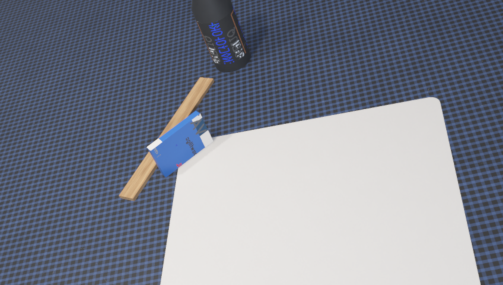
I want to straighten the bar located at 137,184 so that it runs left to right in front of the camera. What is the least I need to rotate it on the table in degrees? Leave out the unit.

64

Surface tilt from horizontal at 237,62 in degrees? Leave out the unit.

89

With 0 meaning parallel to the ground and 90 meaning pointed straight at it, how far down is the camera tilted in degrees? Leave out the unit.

42

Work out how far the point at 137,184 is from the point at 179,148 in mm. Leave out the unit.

68

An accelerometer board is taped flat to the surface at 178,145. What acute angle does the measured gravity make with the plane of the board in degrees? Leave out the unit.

0

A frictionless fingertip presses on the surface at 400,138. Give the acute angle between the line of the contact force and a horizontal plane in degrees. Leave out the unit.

90

